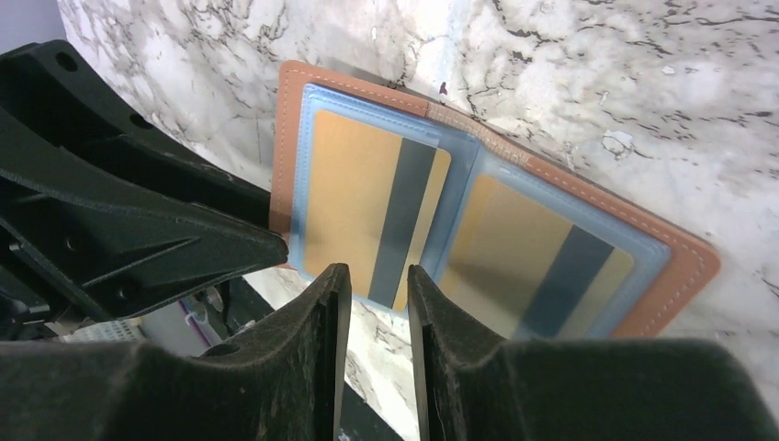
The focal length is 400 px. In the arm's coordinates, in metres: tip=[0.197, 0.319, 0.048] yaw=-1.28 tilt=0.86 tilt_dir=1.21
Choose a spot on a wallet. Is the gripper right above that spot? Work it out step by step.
Wallet: at (407, 188)
Where the gripper would land: (411, 255)
Error right in the image: about 0.000 m
Error up in the image: about 0.029 m
Image right, in the arm's axes = (cos(yaw), sin(yaw)) = (cos(-1.28), sin(-1.28)) = (0.287, -0.958)
Image up, in the arm's axes = (-sin(yaw), cos(yaw)) = (0.958, 0.287)
Move = error right * image right + error up * image up = 0.000 * (0.287, -0.958) + 0.029 * (0.958, 0.287) = (0.028, 0.008) m
Goal = tip + move = (0.197, 0.319) + (0.028, 0.008) = (0.225, 0.327) m
Length of the move = sqrt(0.028^2 + 0.008^2) = 0.029 m
Lined up (within 0.02 m)? 0.029 >= 0.02, so no
